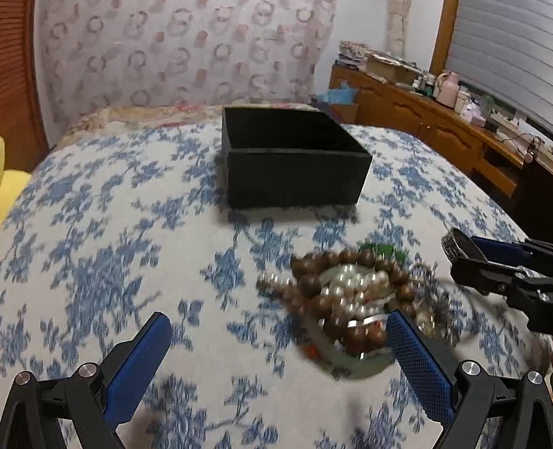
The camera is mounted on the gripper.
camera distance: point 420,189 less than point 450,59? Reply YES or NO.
YES
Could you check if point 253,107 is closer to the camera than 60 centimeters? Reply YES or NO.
YES
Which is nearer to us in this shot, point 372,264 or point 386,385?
Point 386,385 is closer to the camera.
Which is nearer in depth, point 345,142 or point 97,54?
Point 345,142 is closer to the camera.
